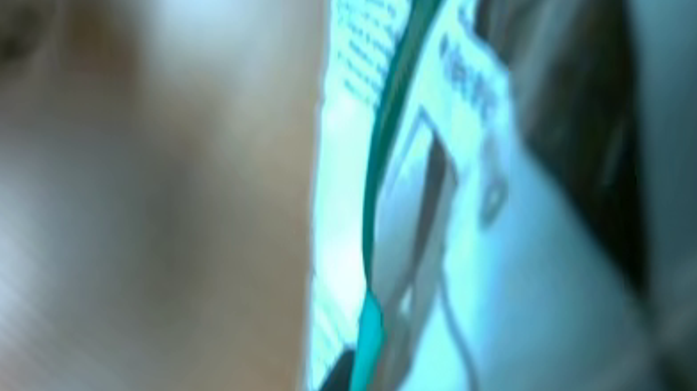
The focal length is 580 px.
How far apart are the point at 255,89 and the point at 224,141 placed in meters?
0.035

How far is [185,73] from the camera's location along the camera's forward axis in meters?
0.346

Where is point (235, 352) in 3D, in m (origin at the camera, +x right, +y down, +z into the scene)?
(-0.063, 0.089, 0.340)

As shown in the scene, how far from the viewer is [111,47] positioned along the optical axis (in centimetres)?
35.3

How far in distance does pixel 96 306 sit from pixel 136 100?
124mm

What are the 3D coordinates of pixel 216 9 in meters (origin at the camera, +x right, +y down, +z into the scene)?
(-0.078, -0.111, 0.344)

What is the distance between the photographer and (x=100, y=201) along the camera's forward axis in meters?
0.353

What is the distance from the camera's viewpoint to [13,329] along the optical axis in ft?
1.182

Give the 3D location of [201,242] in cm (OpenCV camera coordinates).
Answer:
(-8.4, 2.7, 34.3)

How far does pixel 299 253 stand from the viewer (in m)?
0.335

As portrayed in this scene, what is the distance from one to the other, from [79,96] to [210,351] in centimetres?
17.1

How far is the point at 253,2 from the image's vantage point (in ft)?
1.117

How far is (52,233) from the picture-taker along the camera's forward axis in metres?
0.357

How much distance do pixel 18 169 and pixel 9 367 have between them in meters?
0.117

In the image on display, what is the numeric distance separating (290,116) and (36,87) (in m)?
0.159

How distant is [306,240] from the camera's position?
0.334 metres

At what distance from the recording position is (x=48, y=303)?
1.171 feet

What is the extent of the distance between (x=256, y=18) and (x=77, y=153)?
5.30 inches
